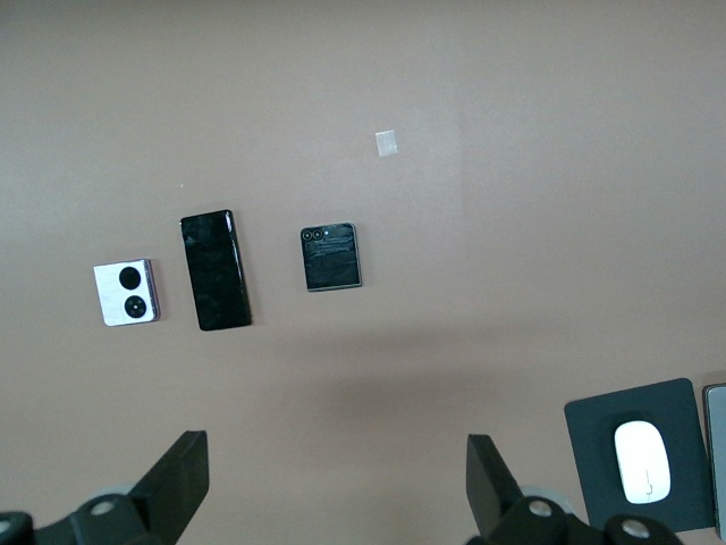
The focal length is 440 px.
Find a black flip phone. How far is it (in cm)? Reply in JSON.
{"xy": [208, 233], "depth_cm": 58.2}
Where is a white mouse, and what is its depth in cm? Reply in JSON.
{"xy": [643, 466], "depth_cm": 54.7}
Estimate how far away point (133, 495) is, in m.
0.12
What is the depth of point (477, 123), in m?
0.54
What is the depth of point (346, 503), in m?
0.62
